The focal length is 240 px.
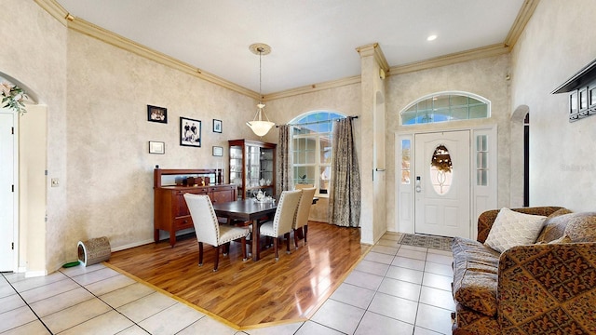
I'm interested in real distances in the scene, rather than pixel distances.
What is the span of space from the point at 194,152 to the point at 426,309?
4383 millimetres

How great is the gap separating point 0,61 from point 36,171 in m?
1.20

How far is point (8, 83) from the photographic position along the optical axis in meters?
2.50

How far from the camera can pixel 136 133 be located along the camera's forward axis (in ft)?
12.8

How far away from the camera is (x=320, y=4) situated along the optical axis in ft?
9.45

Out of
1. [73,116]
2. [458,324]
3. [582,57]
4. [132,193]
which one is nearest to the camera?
[458,324]

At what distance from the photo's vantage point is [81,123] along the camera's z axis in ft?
10.9

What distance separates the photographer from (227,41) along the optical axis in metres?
3.73

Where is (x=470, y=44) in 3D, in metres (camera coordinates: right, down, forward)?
(2.73, -1.95, 3.84)

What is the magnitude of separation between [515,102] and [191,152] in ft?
17.8

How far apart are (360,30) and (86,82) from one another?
3893mm

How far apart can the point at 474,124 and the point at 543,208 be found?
2206mm

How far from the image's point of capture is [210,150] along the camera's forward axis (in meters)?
5.08

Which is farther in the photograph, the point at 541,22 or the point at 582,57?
the point at 541,22

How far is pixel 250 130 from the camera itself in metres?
6.13

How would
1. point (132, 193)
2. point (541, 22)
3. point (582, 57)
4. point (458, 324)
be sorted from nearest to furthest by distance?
point (458, 324)
point (582, 57)
point (541, 22)
point (132, 193)

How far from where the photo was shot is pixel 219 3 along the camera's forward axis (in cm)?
286

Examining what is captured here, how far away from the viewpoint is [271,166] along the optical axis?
6.21 meters

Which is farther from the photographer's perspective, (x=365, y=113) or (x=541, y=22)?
(x=365, y=113)

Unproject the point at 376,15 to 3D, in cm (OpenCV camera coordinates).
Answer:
(100, -194, 310)

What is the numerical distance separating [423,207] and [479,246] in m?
2.23

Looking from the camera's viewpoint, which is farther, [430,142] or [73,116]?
[430,142]

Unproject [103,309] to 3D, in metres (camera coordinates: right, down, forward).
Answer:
(-1.74, 1.27, 2.18)
